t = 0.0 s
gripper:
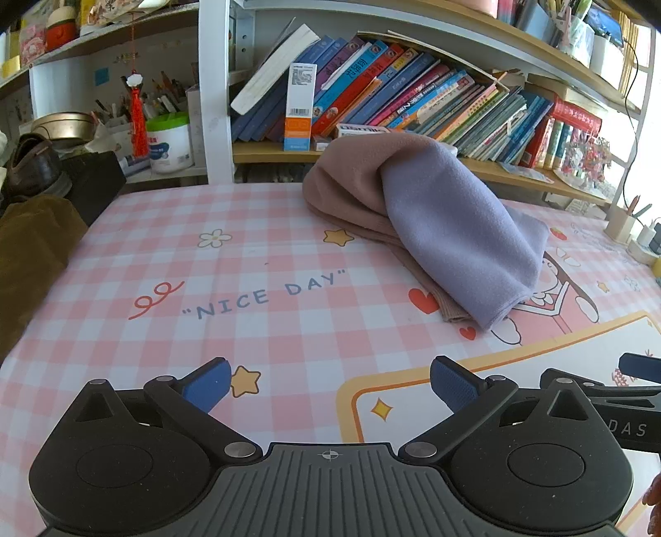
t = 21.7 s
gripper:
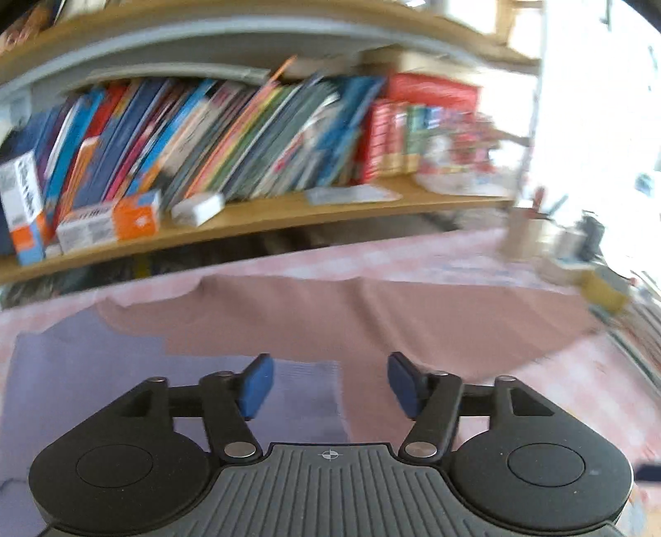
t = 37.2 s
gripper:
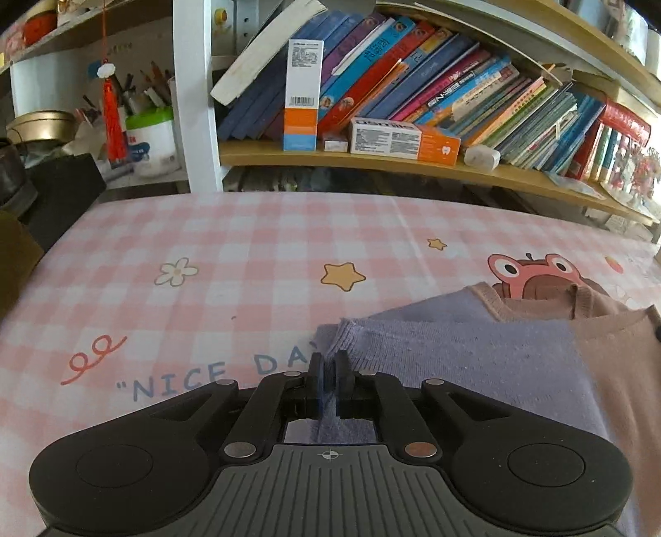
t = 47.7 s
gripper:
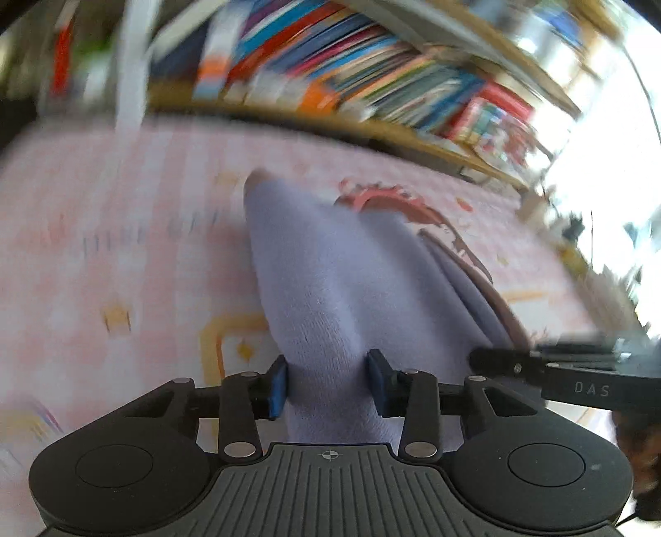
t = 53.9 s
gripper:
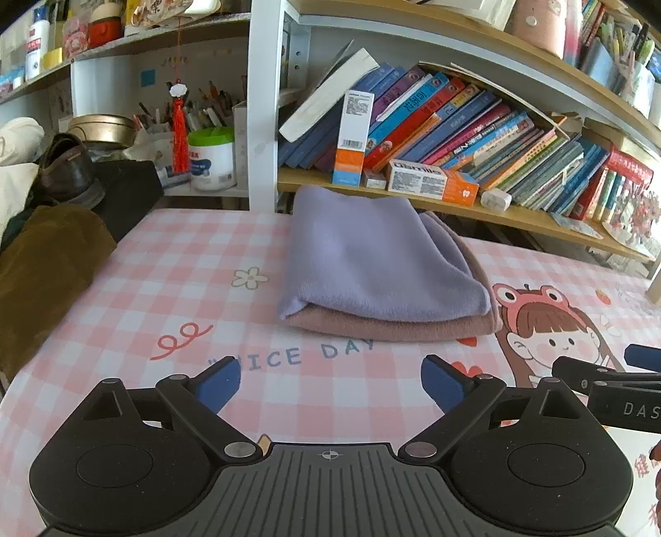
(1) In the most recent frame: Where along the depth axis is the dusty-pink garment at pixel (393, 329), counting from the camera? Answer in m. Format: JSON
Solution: {"estimate_m": 0.260}
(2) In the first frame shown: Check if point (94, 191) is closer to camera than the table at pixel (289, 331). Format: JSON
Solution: {"estimate": false}
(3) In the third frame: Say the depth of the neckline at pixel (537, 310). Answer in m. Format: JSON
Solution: {"estimate_m": 0.219}
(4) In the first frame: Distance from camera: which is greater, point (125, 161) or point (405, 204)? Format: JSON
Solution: {"estimate": "point (125, 161)"}
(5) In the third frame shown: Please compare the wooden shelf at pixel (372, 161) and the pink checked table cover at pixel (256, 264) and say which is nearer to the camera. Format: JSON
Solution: {"estimate": "pink checked table cover"}
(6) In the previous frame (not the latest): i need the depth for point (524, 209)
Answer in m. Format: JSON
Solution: {"estimate_m": 0.619}
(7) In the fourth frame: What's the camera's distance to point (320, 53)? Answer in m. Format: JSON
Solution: {"estimate_m": 0.422}
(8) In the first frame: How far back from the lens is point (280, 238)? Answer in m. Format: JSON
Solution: {"estimate_m": 0.340}
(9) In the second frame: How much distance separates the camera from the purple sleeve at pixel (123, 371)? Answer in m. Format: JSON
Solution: {"estimate_m": 0.211}
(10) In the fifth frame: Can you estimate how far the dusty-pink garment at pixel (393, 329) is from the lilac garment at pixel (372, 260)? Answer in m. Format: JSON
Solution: {"estimate_m": 0.067}
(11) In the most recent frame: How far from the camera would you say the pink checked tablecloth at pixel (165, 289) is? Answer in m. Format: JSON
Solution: {"estimate_m": 0.294}
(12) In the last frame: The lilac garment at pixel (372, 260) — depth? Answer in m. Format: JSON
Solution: {"estimate_m": 0.286}
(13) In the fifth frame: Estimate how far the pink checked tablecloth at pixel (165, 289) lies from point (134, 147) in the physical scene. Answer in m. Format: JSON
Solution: {"estimate_m": 0.358}
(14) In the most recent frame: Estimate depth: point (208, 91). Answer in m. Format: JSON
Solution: {"estimate_m": 0.504}
